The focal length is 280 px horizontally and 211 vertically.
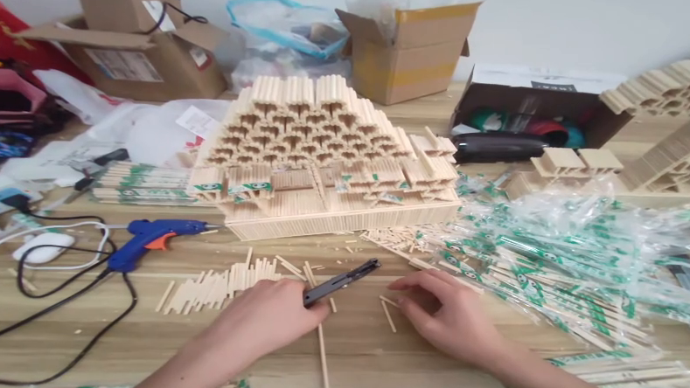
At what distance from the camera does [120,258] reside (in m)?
0.38

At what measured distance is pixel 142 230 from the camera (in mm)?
428

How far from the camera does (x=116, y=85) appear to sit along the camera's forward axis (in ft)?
2.70

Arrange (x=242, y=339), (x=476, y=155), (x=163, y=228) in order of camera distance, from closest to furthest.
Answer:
(x=242, y=339) → (x=163, y=228) → (x=476, y=155)

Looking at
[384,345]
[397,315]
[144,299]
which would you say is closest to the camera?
[384,345]

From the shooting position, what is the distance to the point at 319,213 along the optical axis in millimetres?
391

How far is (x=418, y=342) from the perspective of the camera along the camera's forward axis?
0.927 feet

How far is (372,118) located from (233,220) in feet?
0.82

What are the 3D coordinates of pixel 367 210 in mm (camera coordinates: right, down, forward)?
(33, 33, 387)

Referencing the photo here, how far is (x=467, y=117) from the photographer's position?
0.70 meters

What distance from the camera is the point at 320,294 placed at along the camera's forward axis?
0.967ft

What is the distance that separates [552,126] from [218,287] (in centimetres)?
73.4

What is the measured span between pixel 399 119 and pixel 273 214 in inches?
21.04

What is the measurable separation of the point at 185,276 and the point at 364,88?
74.7 centimetres

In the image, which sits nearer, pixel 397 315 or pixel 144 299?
pixel 397 315

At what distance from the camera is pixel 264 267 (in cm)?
38.1

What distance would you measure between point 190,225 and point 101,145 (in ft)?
1.38

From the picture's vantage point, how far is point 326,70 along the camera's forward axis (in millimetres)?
841

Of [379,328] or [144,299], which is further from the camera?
[144,299]

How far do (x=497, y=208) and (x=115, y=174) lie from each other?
2.099 ft

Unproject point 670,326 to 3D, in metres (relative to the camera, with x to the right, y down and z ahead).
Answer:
(0.419, 0.222, 0.285)

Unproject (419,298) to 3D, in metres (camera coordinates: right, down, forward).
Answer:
(0.092, 0.170, 0.309)

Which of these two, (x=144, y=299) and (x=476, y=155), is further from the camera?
(x=476, y=155)
